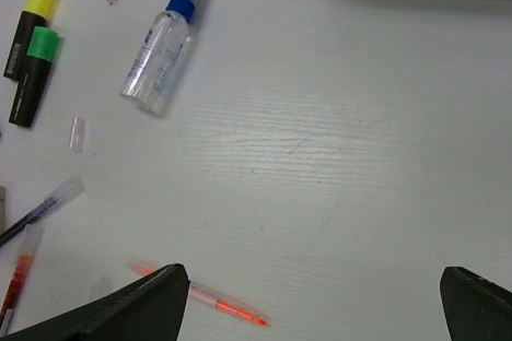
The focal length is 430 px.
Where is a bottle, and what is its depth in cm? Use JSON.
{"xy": [153, 73], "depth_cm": 38.7}
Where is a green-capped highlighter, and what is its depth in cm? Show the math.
Location: (38, 58)
Endpoints: (19, 124), (48, 28)
Span in pixels = √((48 - 19)² + (124 - 28)²) = 100 px
Actual span ≈ 10.4 cm
Distance = focal length · actual span / span in pixels = 430 · 10.4 / 100 = 44.7 cm
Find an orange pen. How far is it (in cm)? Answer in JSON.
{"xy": [199, 293], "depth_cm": 36.3}
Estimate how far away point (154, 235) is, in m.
0.387
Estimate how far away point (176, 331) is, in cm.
14.3
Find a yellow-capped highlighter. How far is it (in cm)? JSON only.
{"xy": [36, 14], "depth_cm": 45.0}
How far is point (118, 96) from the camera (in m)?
0.421
